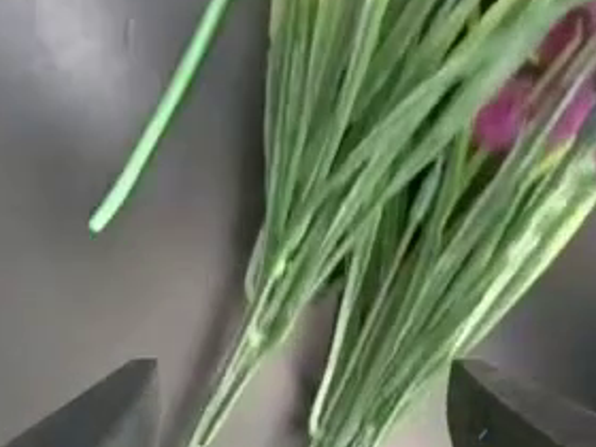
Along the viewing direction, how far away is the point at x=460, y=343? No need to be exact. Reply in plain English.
The depth of the point at x=460, y=343 is 18 centimeters.

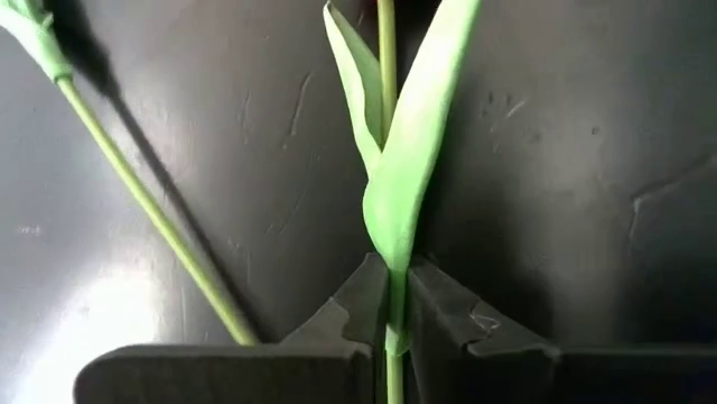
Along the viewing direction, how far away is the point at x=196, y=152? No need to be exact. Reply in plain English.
The depth of the point at x=196, y=152 is 13 centimeters.

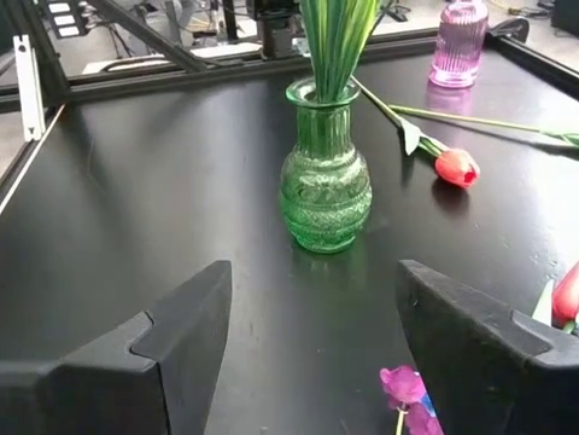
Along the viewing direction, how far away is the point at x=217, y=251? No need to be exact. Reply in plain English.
The depth of the point at x=217, y=251 is 34 centimeters.

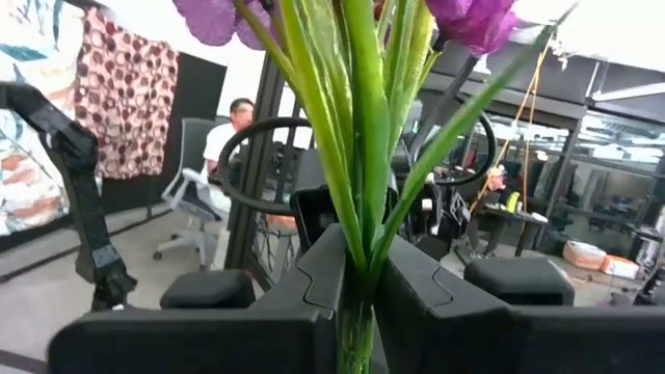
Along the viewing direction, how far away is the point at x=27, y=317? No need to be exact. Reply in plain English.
The depth of the point at x=27, y=317 is 175 centimeters.

